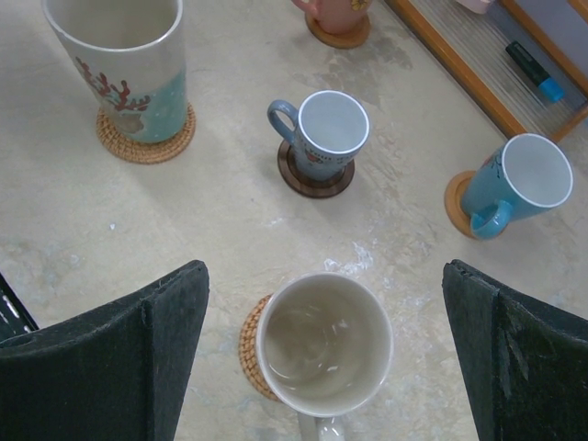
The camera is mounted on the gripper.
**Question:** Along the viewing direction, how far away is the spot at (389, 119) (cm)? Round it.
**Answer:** It's roughly 50 cm from the lens.

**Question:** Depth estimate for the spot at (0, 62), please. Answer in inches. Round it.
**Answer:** It's roughly 17 in from the lens.

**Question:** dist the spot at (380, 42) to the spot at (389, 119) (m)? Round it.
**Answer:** About 0.12 m.

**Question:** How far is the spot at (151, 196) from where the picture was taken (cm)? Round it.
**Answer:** It's 42 cm away.

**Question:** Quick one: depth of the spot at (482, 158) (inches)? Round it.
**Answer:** It's roughly 20 in from the lens.

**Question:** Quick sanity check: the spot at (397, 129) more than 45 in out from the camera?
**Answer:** Nope

